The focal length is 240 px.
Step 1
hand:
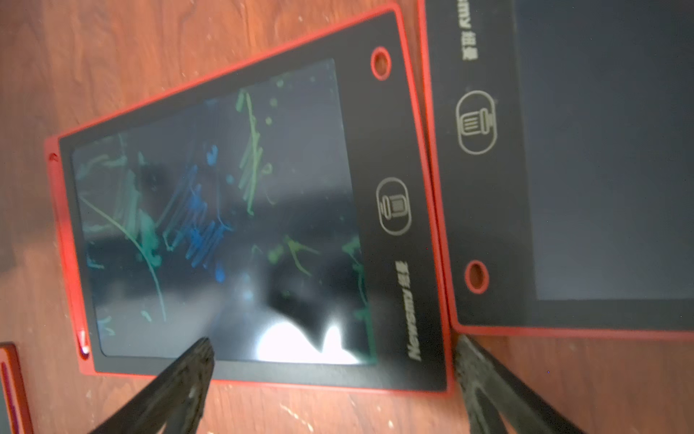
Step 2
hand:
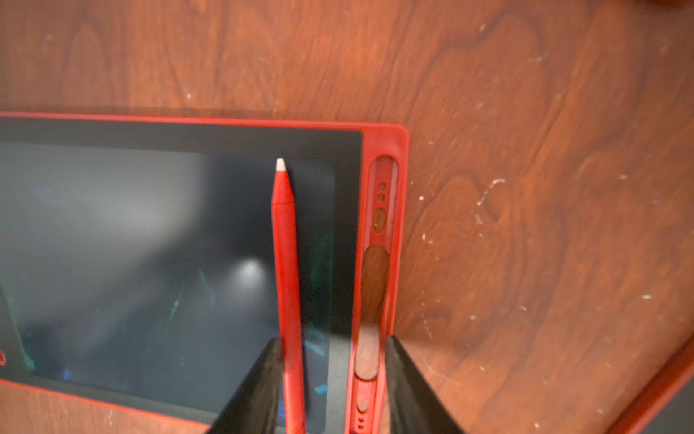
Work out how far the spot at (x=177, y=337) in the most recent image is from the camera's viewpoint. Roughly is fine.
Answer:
4 inches
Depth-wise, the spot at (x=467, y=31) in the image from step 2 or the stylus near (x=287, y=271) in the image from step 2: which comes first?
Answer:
the spot at (x=467, y=31) in the image from step 2
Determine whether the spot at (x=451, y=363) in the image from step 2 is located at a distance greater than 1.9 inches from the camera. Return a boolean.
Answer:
true
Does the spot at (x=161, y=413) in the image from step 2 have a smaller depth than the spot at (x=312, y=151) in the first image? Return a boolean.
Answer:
false
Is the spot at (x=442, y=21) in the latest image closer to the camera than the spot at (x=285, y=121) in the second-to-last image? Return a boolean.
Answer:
true
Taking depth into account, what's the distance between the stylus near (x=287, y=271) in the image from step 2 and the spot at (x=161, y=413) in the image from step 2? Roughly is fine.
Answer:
4 inches
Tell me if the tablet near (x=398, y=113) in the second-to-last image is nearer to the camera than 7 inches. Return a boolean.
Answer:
true
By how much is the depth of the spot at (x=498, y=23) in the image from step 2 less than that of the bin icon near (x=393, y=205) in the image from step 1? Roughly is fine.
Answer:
1 inch
